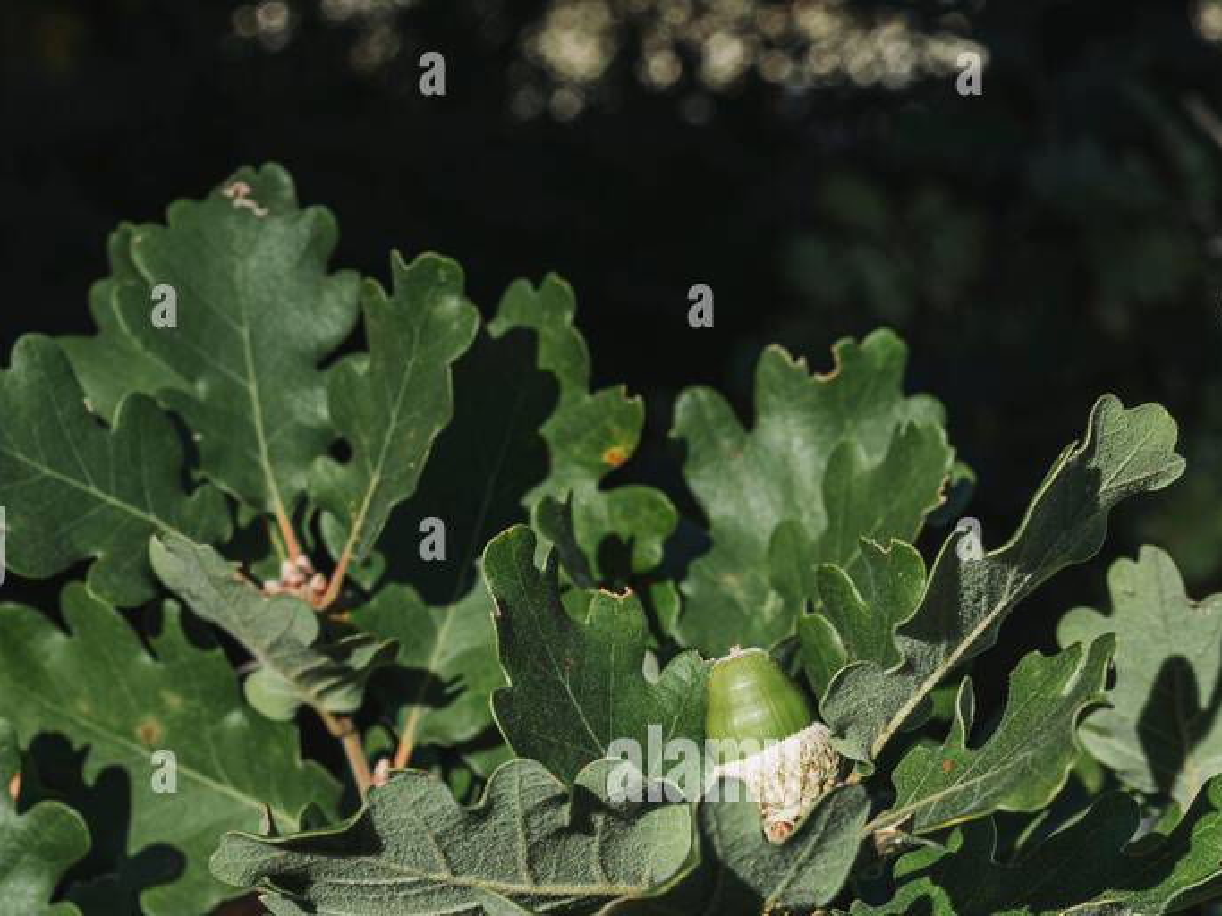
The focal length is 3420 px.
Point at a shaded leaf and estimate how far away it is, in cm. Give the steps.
Location: (462, 865)
Edges: (220, 882), (689, 841)
Apparent size = sqrt((689 - 220)**2 + (882 - 841)**2) = 471 px
Actual size ~ 6.3 cm
Distance from the camera = focal length * actual size / apparent size = 3420 * 6.3 / 471 = 45.7 cm
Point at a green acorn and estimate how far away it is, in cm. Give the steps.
Location: (766, 741)
Edges: (729, 655), (798, 829)
Apparent size = sqrt((798 - 729)**2 + (829 - 655)**2) = 187 px
Actual size ~ 2.8 cm
Distance from the camera = focal length * actual size / apparent size = 3420 * 2.8 / 187 = 51.2 cm
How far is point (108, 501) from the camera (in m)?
0.56
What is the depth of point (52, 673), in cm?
56.7
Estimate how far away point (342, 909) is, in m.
0.46
